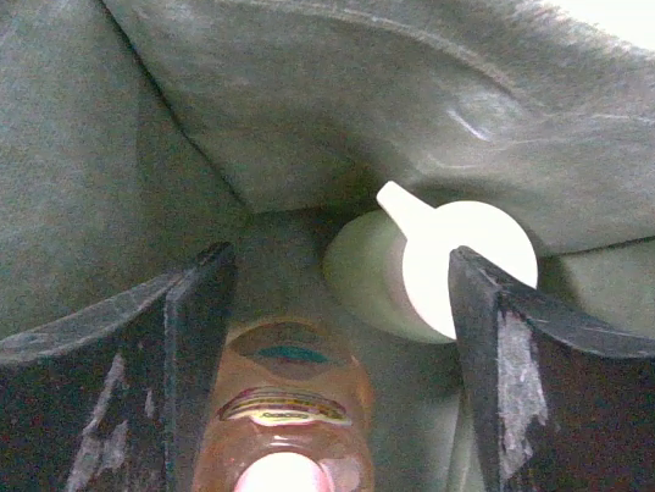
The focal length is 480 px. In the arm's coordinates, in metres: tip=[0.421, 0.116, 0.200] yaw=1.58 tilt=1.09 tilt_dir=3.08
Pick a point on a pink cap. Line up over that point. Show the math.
Pink cap: pixel (284, 470)
Where the gripper would land: (322, 271)
Gap right in the picture: about -0.018 m
Gap up in the picture: about -0.058 m
Picture right, in the arm's axes = (cos(yaw), sin(yaw)) = (cos(1.58), sin(1.58)) = (-0.009, 1.000)
Picture up, in the arm's axes = (-sin(yaw), cos(yaw)) = (-1.000, -0.009)
Move = gap right * picture right + gap up * picture up = -0.018 * (-0.009, 1.000) + (-0.058) * (-1.000, -0.009) = (0.058, -0.017) m
Target = tip + move = (0.421, 0.116) + (0.058, -0.017) = (0.479, 0.099) m
Length of the move = sqrt(0.058^2 + (-0.017)^2) = 0.060 m
Lined up before the move (within 0.02 m)? 0.060 >= 0.02, so no
